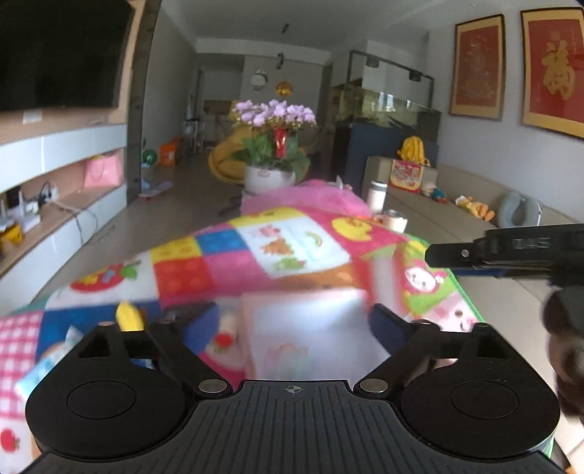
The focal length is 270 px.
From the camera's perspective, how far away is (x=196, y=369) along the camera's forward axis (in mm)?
66

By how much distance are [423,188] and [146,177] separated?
2671 millimetres

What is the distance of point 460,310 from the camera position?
0.45 meters

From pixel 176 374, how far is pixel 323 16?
4.40m

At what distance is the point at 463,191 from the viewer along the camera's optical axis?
72.12 inches

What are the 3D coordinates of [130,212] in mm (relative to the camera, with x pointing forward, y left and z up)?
(1940, 1325, 237)

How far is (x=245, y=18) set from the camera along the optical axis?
3.20 m

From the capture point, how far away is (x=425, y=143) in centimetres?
221.4

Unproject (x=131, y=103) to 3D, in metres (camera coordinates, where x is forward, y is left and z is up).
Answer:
(1.843, 1.403, 1.194)

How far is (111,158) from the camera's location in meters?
1.68

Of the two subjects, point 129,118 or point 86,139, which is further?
point 129,118

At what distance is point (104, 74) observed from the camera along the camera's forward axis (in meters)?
1.35

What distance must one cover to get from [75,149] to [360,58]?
8.225 feet

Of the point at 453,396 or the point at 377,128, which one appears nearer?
the point at 453,396

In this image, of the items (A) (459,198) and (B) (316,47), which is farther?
(B) (316,47)

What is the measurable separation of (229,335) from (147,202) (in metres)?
2.27

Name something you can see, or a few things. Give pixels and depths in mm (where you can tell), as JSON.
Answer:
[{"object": "blurred pink box", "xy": [311, 328]}, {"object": "pig figurine", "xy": [286, 353]}, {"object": "colourful patchwork cloth", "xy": [292, 248], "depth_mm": 569}, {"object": "sofa", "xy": [453, 217], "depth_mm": 1420}, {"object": "flower pot", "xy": [269, 174], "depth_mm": 1203}, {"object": "yellow toy", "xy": [129, 318], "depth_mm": 284}]

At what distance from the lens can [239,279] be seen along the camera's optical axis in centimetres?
45.4
